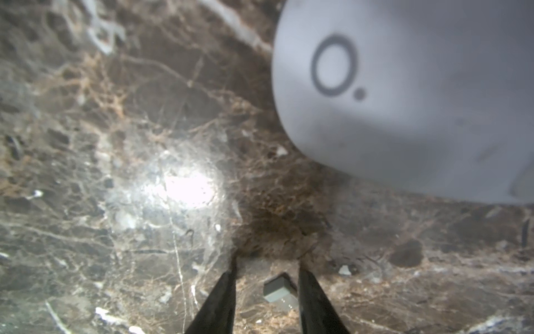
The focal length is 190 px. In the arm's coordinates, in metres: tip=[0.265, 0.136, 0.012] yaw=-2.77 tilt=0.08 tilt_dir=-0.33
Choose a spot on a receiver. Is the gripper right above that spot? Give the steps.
Receiver: pixel (279, 292)
Going straight down, the gripper lands at: (265, 275)
Offset right in the image: about 0.007 m
Offset up in the image: about -0.009 m
Image right, in the arm's axes = (cos(yaw), sin(yaw)) = (cos(-2.77), sin(-2.77)) = (-0.932, -0.363)
Image up, in the arm's axes = (-sin(yaw), cos(yaw)) = (0.363, -0.932)
Move = offset right * image right + offset up * image up = 0.007 * (-0.932, -0.363) + (-0.009) * (0.363, -0.932) = (-0.010, 0.006) m
Goal = tip + move = (0.265, 0.136) + (-0.010, 0.006) = (0.255, 0.142) m
Distance to move = sqrt((-0.010)^2 + 0.006^2) = 0.012 m
Lined up (within 0.02 m)? 0.012 < 0.02, so yes
